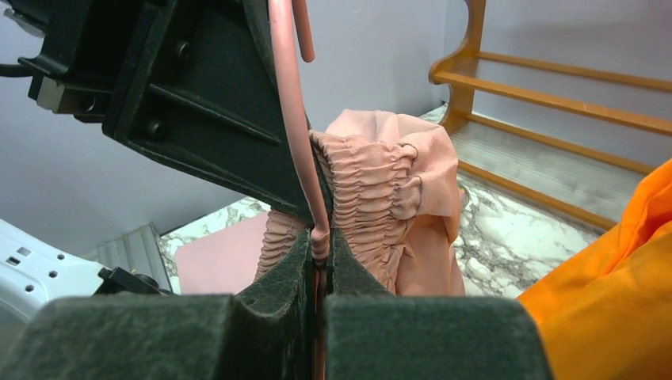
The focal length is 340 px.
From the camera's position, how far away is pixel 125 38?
0.11m

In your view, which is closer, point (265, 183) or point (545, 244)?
point (265, 183)

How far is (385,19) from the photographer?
69.9cm

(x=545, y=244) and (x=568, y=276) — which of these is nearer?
(x=568, y=276)

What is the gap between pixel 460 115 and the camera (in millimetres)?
742

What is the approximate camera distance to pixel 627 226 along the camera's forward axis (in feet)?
0.39

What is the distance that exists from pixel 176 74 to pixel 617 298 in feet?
0.52

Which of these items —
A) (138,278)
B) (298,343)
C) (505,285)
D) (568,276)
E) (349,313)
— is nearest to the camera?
(349,313)

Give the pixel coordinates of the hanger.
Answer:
(294, 119)

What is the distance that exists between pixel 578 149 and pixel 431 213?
2.059ft

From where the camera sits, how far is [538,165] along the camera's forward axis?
62.5 centimetres

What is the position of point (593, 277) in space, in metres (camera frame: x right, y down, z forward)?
(0.089, 0.030, 0.118)

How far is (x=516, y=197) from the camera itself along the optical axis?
1.855 ft

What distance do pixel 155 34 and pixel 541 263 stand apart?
1.666ft

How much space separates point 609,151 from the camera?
1.970 ft

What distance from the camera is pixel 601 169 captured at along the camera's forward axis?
0.59 metres

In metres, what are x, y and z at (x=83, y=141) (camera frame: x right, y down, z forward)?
(-0.380, -0.076, 0.508)

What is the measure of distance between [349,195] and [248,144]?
0.04 meters
